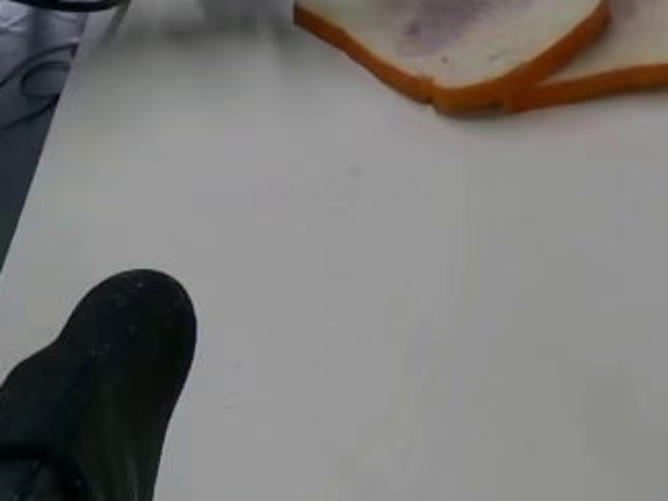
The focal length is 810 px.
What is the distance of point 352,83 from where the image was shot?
371mm

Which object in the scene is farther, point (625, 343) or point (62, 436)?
point (625, 343)

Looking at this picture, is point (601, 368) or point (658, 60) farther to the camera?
point (658, 60)

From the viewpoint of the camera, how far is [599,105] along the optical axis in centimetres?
34.8

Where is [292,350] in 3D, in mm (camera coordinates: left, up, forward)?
(13, -32, 262)

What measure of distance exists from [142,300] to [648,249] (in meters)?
0.23

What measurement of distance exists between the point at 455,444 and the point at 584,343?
56mm

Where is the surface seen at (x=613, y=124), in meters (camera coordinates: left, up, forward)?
(-0.119, 0.054, 0.337)

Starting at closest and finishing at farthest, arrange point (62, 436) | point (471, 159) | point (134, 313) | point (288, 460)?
1. point (62, 436)
2. point (134, 313)
3. point (288, 460)
4. point (471, 159)

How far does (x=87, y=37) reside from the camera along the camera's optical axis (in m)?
0.41

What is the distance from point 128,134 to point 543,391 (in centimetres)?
21.0

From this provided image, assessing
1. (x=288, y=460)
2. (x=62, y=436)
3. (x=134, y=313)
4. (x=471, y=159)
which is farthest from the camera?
(x=471, y=159)

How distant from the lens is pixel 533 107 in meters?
0.35

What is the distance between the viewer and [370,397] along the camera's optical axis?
9.68 inches

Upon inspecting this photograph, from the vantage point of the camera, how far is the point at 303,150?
1.109 feet

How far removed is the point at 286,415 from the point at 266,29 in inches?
9.05

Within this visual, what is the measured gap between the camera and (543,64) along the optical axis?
0.34 meters

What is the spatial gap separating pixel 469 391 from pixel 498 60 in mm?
160

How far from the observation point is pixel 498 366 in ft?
0.82

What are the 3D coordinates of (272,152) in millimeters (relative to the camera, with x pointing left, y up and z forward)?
(25, 41, 338)

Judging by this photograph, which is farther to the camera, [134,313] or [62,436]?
[134,313]

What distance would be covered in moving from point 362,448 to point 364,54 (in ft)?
0.66

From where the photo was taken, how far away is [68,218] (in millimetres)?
319
